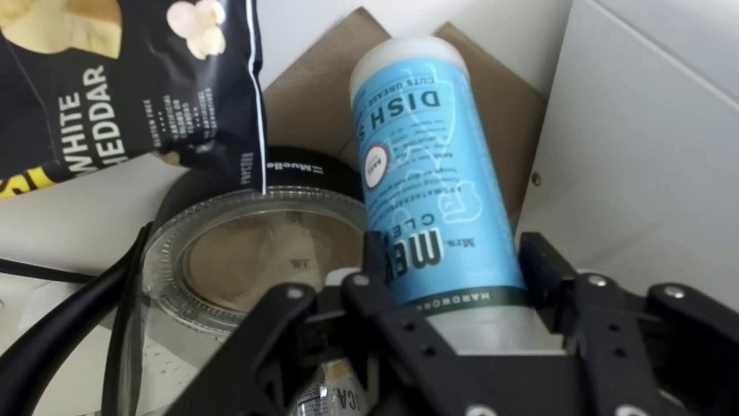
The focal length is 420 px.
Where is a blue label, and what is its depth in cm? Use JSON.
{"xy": [439, 174], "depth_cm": 15.8}
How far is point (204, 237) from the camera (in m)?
0.223
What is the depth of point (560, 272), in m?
0.131
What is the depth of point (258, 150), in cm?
18.5
